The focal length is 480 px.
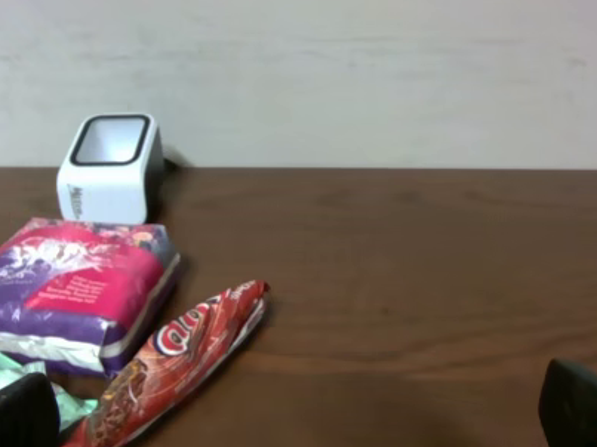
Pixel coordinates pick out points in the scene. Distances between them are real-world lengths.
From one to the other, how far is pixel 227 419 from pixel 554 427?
0.230 metres

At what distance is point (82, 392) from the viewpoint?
303 mm

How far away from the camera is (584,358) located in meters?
0.325

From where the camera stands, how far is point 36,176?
1.989ft

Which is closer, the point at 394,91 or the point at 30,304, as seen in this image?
the point at 30,304

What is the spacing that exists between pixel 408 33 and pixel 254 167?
239mm

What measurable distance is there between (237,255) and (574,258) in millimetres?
302

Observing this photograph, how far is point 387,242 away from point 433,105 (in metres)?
0.203

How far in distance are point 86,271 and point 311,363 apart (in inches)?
6.43

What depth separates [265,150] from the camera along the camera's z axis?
0.606 m

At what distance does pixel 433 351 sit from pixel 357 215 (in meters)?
0.201

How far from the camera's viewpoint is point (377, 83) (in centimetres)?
55.8

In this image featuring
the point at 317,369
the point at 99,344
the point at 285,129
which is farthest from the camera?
the point at 285,129

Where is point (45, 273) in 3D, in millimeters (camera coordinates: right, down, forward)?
(-169, 33, 316)

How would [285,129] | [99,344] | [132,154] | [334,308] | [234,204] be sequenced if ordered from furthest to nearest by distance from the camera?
[285,129], [234,204], [132,154], [334,308], [99,344]

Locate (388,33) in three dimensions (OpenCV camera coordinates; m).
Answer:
(0.098, -0.207, 0.531)

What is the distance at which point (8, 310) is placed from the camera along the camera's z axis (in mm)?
294

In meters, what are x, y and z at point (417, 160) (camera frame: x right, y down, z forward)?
(0.147, -0.078, 0.600)

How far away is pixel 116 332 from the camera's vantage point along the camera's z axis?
0.292m

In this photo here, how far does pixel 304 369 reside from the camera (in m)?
0.320

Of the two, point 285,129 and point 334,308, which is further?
point 285,129

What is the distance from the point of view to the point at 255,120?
58.7 cm

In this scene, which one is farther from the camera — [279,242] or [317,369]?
[279,242]
